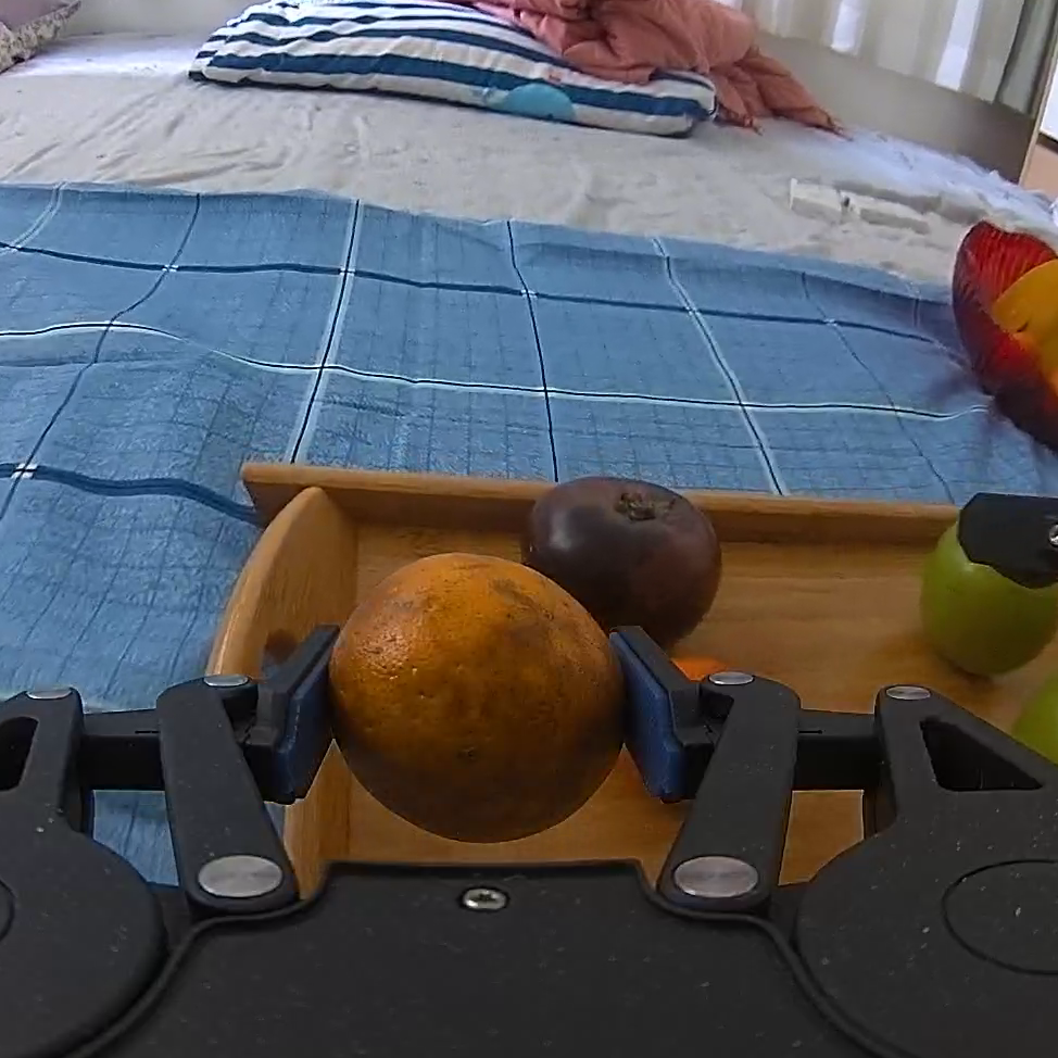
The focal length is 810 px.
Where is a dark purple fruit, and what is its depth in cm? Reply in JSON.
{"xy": [624, 552], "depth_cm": 23.7}
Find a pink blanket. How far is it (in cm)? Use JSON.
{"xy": [594, 0], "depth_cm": 94.2}
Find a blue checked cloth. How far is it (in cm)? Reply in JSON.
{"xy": [163, 369], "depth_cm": 34.0}
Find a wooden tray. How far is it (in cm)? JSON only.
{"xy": [312, 565], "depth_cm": 25.0}
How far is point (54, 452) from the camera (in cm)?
29.7
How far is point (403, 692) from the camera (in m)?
0.113
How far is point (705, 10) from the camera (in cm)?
115.3
